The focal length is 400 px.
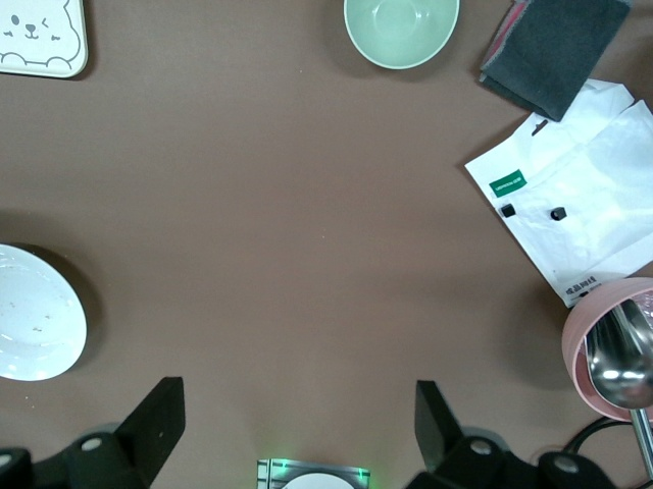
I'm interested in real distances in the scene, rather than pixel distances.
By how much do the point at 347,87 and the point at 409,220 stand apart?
190 millimetres

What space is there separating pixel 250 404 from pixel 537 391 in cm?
45.6

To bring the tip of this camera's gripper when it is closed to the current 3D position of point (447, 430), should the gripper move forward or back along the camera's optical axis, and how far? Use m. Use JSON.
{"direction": "back", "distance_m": 0.049}

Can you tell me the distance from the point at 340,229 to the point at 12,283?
19.26 inches

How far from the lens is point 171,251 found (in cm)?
56.4

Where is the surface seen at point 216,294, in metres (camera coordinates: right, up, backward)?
(-0.166, -0.072, -0.582)

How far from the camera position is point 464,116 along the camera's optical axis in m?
0.490

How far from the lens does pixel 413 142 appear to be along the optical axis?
502mm

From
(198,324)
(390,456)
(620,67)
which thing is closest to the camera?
(620,67)

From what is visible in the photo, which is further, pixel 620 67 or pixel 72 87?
pixel 72 87

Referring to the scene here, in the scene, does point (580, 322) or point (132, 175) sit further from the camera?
point (132, 175)

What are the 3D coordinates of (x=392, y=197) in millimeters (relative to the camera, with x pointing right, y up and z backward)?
(84, 65, -526)

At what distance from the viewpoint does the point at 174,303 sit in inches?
23.21

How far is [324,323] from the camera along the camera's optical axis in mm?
590

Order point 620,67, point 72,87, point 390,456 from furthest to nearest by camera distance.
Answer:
point 390,456 > point 72,87 > point 620,67

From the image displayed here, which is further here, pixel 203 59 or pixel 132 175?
pixel 132 175

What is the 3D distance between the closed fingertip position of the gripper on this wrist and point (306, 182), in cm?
38.9

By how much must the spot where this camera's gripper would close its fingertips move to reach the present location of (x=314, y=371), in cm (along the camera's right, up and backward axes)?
(-1.2, -13.6, -45.3)

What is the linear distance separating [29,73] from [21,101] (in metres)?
0.038

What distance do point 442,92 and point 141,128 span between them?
38.6cm

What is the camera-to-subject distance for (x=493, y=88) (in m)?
0.473

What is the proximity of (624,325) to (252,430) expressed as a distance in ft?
1.884

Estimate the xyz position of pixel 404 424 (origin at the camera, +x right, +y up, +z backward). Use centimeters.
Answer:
(12.3, -29.2, -64.3)

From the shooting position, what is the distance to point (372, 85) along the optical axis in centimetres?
48.3

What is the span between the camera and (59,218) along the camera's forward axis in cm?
55.5

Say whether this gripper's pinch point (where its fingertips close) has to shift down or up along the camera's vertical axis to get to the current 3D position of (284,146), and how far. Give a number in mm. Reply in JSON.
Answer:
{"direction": "up", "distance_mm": 189}

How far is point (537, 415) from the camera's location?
0.627 m
